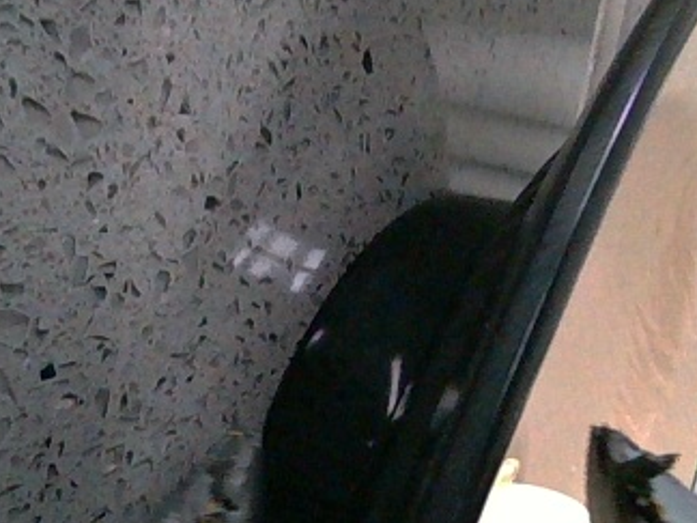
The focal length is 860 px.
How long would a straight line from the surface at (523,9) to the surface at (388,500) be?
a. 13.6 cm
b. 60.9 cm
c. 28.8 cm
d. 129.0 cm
a. 13.6 cm
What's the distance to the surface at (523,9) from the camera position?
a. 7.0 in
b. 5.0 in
a. 7.0 in
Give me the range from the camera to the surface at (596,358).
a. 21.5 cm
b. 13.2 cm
a. 21.5 cm
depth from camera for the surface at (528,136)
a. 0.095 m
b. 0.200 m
b. 0.200 m
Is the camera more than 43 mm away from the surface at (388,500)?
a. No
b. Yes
b. Yes
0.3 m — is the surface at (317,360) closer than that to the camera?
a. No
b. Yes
b. Yes
